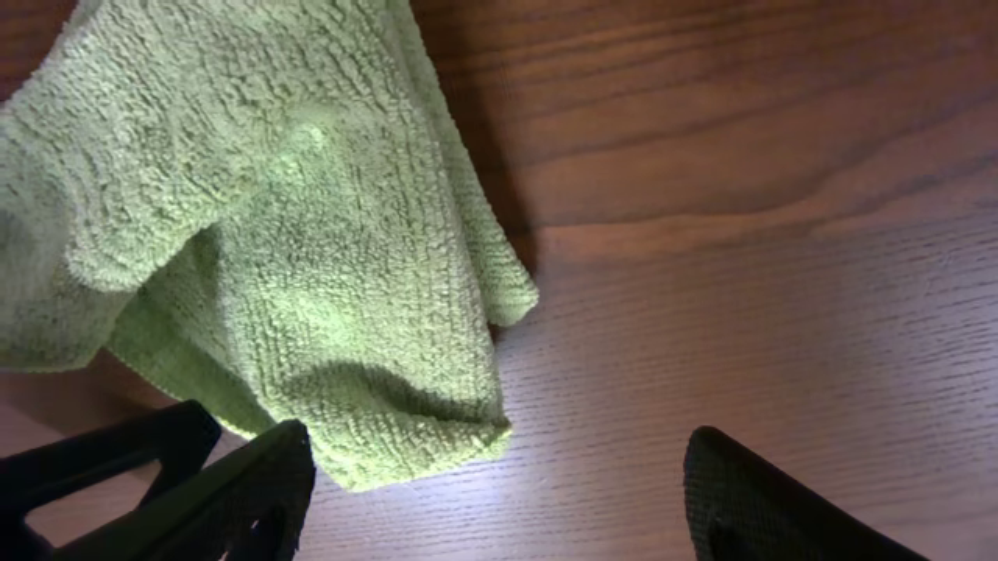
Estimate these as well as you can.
**Question:** Left of the end effector or right of it, where's the cloth at (x=281, y=248)?
**Answer:** left

**Question:** How big a vertical shift, in the tool frame, aims the gripper at the cloth at (x=281, y=248)? [m]
**Answer:** up: 0.017

**Question:** For this image, determine the depth of the cloth at (x=281, y=248). [m] Digits only.
**Answer:** 0.149

